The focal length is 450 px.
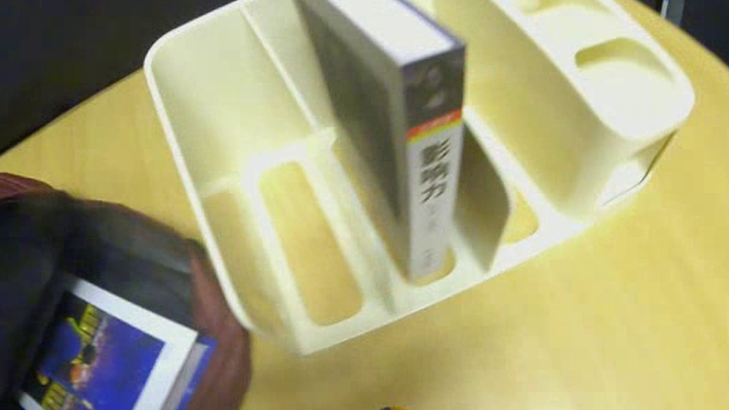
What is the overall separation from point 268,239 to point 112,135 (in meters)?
0.31

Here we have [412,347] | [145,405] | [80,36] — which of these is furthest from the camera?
[80,36]

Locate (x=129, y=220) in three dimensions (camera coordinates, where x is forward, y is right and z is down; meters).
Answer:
(0.347, -0.204, 0.013)

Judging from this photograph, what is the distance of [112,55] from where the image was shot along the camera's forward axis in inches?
20.28

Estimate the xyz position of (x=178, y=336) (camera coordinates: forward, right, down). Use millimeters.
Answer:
(308, -140, 116)

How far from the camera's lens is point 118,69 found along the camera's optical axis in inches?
21.40

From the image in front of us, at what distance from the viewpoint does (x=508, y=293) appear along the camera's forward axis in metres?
0.36

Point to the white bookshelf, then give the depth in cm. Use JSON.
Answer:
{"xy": [309, 240], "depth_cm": 39.6}

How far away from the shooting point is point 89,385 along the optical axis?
0.29 m

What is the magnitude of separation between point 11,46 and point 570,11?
62.8 centimetres

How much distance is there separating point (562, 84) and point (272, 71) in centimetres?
23.4

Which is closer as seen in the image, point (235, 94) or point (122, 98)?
point (235, 94)

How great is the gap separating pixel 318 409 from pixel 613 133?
32.0 centimetres

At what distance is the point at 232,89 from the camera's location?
356 millimetres

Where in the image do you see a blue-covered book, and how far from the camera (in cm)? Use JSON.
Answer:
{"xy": [109, 365], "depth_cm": 30.1}

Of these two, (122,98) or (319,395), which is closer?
(319,395)

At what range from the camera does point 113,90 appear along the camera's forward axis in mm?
566

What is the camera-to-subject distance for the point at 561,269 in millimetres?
362

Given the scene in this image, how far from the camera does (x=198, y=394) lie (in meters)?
0.30
